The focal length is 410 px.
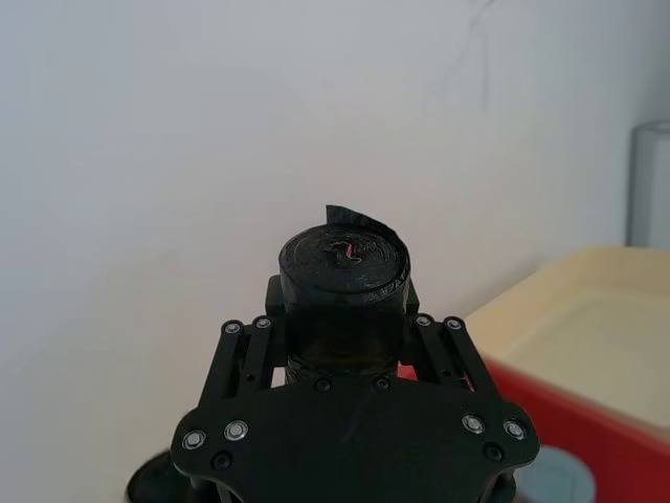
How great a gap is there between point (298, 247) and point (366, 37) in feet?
1.01

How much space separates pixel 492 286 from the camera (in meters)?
0.58

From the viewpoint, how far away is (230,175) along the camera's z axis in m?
0.35

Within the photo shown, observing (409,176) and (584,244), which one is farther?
(584,244)

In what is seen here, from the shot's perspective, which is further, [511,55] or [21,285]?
[511,55]

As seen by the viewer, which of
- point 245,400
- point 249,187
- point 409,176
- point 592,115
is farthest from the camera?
point 592,115

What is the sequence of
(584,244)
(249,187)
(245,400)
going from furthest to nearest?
1. (584,244)
2. (249,187)
3. (245,400)

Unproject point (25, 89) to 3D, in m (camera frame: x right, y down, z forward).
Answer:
(-0.203, -0.102, 0.267)

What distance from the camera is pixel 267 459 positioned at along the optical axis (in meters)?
0.10

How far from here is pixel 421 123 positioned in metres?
0.45

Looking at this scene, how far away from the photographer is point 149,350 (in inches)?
13.41

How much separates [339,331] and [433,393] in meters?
0.04

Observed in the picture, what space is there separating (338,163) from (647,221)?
690 millimetres

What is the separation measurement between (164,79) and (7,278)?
17.8 cm

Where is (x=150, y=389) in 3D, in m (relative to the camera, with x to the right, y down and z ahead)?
(-0.157, 0.121, 0.346)

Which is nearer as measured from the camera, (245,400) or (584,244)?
(245,400)

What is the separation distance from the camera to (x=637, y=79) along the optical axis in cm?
64.9

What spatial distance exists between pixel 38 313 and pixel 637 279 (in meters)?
0.74

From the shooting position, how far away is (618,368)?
469 mm

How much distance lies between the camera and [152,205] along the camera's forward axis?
32.3cm

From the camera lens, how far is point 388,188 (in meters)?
0.45

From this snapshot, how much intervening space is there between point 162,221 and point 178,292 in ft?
0.20

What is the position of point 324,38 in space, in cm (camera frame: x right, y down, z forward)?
(-1.1, -18.6, 37.0)
